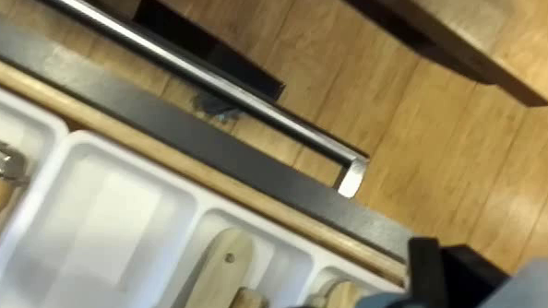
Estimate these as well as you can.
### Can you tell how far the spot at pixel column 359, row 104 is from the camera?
approximately 1.32 meters

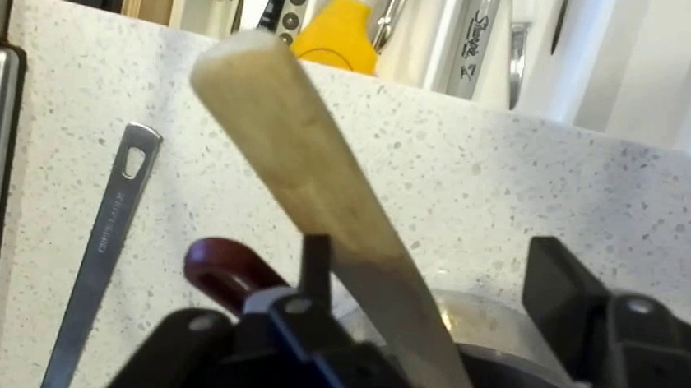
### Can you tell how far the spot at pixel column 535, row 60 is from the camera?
approximately 0.44 meters

